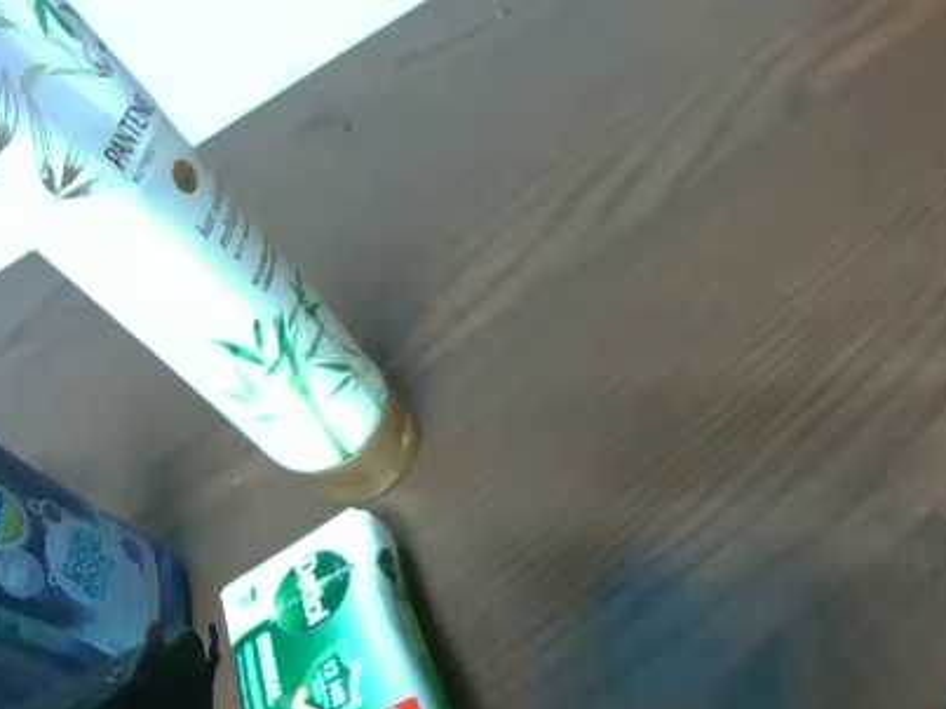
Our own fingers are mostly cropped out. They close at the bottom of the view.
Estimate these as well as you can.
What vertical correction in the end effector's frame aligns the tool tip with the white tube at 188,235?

up 1.2 in

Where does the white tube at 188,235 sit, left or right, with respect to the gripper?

left

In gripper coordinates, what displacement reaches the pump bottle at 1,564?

left 6.3 in / down 2.0 in / forward 3.9 in

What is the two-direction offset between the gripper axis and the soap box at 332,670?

left 2.8 in / down 3.3 in

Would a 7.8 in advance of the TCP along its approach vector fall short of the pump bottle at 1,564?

no

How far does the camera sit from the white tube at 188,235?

about 8.1 in

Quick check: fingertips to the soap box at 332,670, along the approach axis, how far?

about 3.7 in

